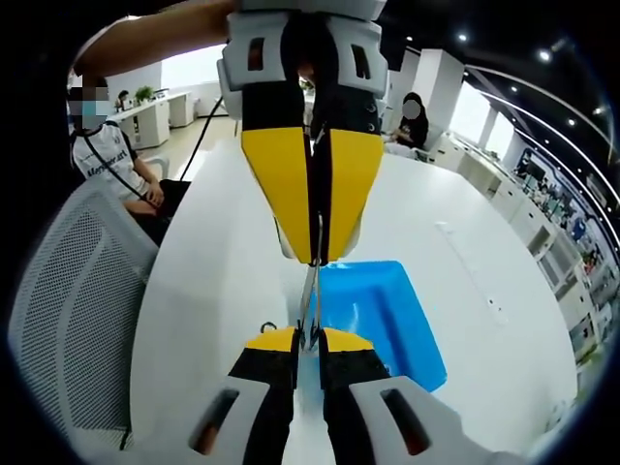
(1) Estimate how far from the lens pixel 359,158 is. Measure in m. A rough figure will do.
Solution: 0.07 meters.
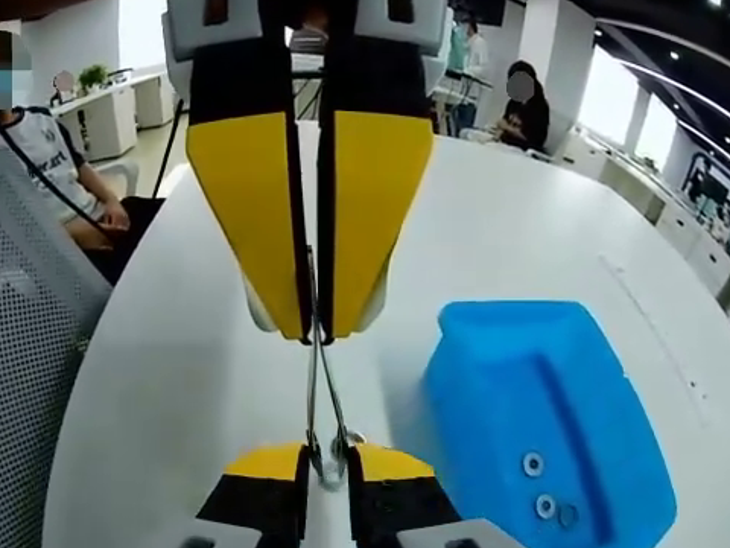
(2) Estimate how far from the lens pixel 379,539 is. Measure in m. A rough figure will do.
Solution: 0.05 meters.
